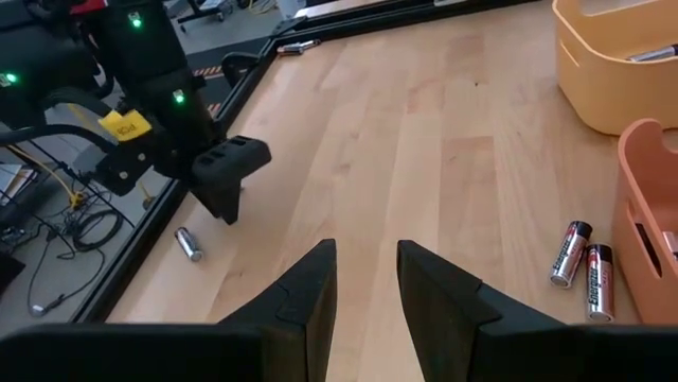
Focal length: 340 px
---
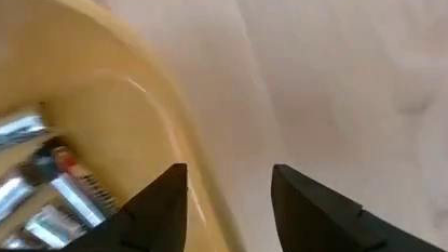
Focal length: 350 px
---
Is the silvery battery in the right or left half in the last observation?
left
